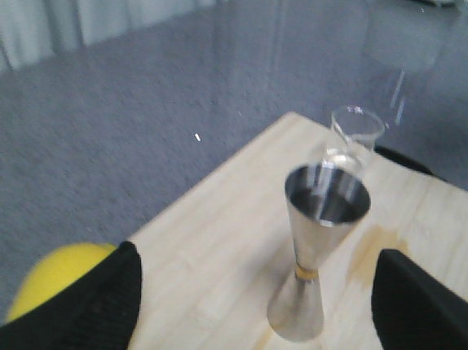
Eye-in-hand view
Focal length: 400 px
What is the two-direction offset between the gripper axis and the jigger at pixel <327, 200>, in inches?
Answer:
1.6 inches to the right / 1.3 inches down
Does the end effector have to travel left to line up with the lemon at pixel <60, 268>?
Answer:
Yes
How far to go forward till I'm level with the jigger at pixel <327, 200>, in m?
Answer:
Approximately 0.113 meters
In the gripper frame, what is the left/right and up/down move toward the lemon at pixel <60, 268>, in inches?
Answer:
4.2 inches to the left / 2.3 inches down
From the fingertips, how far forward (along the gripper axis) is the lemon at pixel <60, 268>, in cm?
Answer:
Approximately 8.7 centimeters
